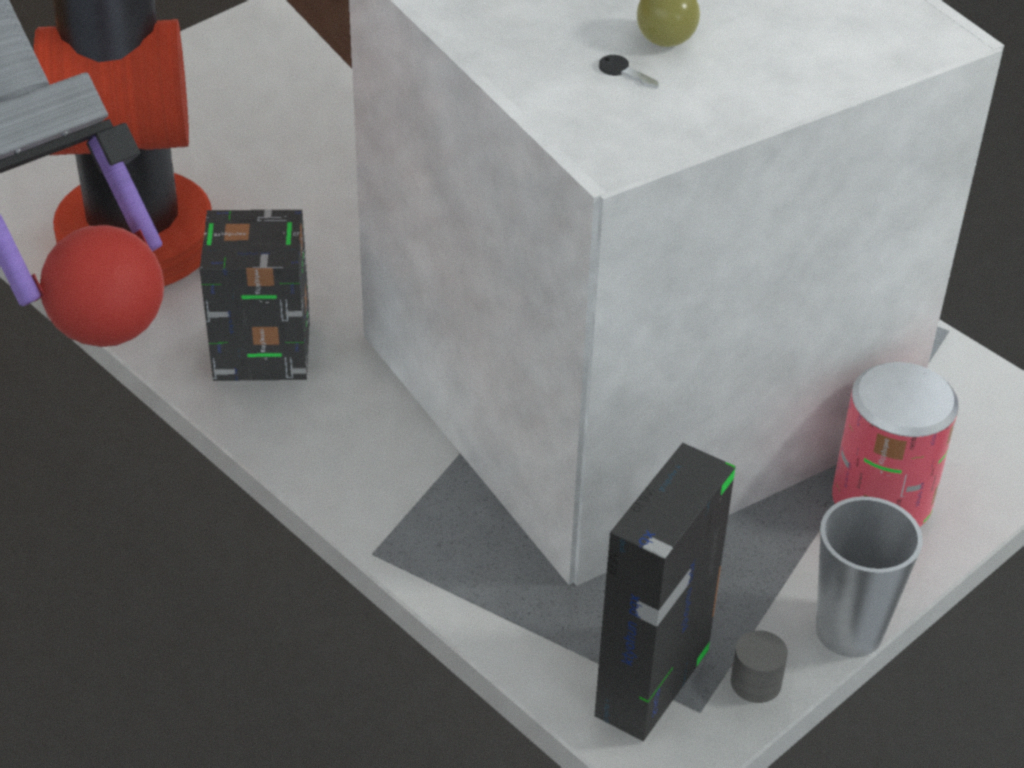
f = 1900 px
Seen from the camera, the cylinder at (759, 666) lies at a depth of 1.2 m.
Between the spot at pixel (787, 463) and the can at (896, 437), the distance is 0.1 m.
The distance between the lens and the cup at (859, 590) is 1.2 m.
From where the picture was taken, the can at (896, 437) is about 1.3 m away.
Depth comparison of the box at (662, 589) and the spot at pixel (954, 306): the farther is the spot at pixel (954, 306).
Relative to the camera, the spot at pixel (954, 247) sits at a depth of 1.3 m.
Between the spot at pixel (604, 297) and the spot at pixel (399, 568), the one lying at greater depth is the spot at pixel (399, 568).
In this image, the depth of the spot at pixel (787, 463) is roughly 1.4 m.
